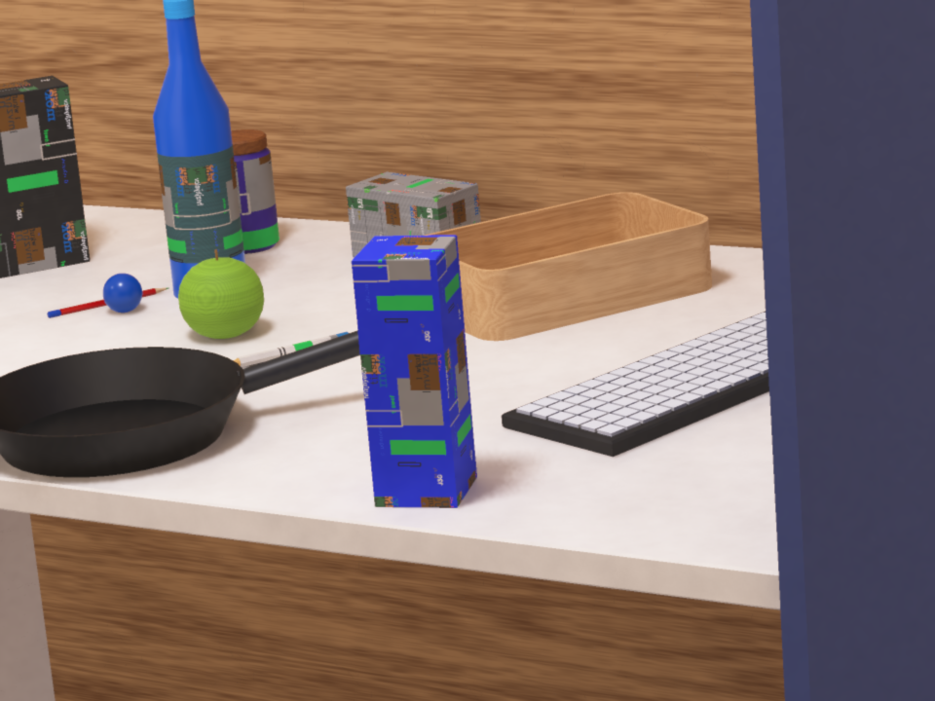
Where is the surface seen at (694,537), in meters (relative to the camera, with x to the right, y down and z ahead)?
(0.171, 0.141, 2.128)

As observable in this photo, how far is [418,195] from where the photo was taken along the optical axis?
2.872 m

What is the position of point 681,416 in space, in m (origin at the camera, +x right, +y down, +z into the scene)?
(0.179, 0.055, 2.359)

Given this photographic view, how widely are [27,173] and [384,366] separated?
0.886 m

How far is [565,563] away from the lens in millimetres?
2135

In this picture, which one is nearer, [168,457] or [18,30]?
[168,457]

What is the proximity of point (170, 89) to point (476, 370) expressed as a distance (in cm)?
47.3

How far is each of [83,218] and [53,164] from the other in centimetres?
6.9

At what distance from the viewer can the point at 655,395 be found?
2.398 meters

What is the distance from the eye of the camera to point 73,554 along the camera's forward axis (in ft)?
11.271

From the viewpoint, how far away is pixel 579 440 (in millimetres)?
2333

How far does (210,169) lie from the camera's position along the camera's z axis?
9.205 ft

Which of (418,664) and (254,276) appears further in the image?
(418,664)

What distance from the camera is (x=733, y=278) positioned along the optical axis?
2.769m

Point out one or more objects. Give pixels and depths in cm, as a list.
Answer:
- box [408, 206]: 288.1 cm

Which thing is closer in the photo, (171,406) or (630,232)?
(171,406)

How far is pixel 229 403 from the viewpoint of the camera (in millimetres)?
2407

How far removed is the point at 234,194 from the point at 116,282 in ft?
0.487
